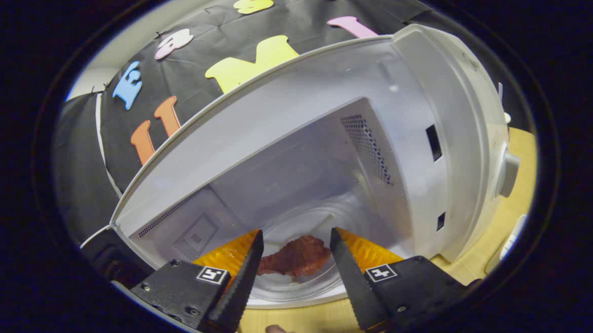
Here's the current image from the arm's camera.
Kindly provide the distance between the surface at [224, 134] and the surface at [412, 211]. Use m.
0.13 m.

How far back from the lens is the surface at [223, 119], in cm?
7 cm.

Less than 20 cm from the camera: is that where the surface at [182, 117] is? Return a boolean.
False

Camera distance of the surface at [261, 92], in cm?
6 cm.

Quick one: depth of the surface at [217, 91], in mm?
457 mm.

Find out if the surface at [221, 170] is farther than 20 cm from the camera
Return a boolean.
False

